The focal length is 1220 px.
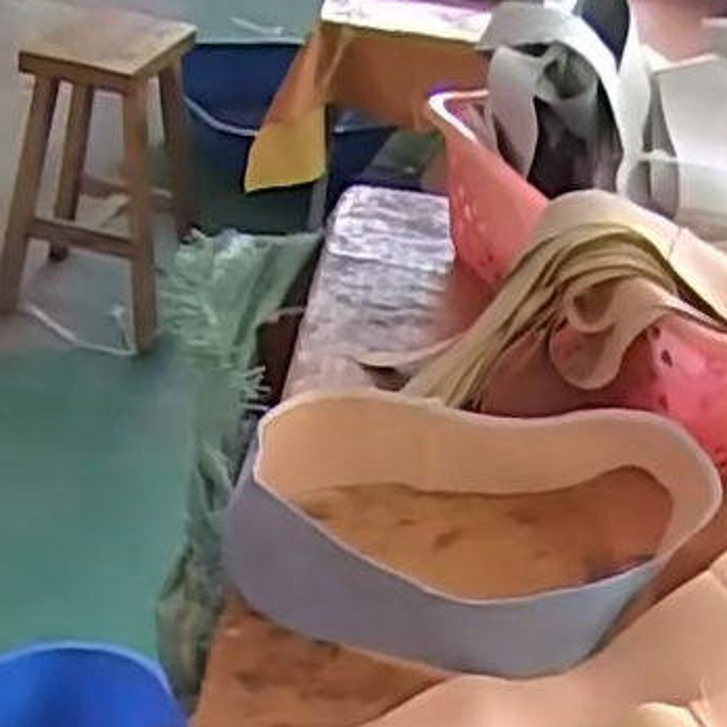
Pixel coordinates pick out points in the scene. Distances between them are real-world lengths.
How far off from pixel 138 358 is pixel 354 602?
1.481 metres

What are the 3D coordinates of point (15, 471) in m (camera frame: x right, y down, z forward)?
(-0.518, 0.160, 1.793)

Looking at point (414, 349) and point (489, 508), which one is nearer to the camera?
point (489, 508)

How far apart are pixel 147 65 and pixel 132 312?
401 mm

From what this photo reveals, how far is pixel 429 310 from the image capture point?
2.856 ft

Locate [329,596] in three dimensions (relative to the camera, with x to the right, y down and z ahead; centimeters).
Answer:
(-1.6, 10.8, 56.1)

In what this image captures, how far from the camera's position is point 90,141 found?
203.6 centimetres

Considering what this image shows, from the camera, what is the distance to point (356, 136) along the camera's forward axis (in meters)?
2.348

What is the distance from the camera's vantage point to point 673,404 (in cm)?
70.7

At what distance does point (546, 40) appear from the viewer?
85.3 centimetres

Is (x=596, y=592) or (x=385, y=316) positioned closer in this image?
(x=596, y=592)

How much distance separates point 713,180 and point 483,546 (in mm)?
312

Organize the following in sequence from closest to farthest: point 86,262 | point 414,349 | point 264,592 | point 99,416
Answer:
point 264,592, point 414,349, point 99,416, point 86,262

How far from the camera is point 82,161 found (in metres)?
2.038

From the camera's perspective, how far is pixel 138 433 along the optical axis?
5.723ft

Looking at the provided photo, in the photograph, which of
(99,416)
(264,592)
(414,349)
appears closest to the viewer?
(264,592)

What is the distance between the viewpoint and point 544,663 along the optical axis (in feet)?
1.864

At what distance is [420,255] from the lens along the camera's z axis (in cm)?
96.6

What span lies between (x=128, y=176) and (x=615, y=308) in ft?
4.864

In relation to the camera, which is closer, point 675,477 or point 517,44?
point 675,477

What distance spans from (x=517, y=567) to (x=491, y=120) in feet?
1.233

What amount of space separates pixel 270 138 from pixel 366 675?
100.4cm

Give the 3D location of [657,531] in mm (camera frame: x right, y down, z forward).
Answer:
(156, 90, 648)
